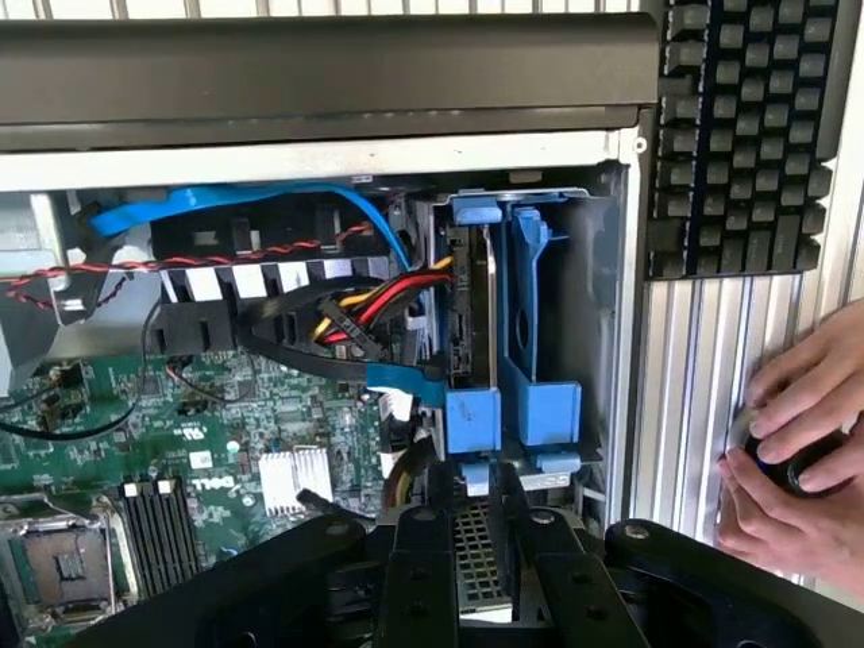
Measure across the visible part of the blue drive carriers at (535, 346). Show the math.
Real size ≈ 9.9 cm
Opposite edges: (519, 206), (547, 445)
Size in pixels = sqrt((547 - 519)^2 + (445 - 206)^2) = 241 px
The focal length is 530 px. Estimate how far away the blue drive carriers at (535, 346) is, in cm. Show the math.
Depth = focal length * real size / size in pixels = 530 * 9.9 / 241 = 21.8 cm
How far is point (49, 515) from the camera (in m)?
0.341
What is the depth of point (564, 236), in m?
0.232
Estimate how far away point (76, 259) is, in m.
0.185
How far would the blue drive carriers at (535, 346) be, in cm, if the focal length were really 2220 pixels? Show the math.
Depth = focal length * real size / size in pixels = 2220 * 9.9 / 241 = 91.2 cm
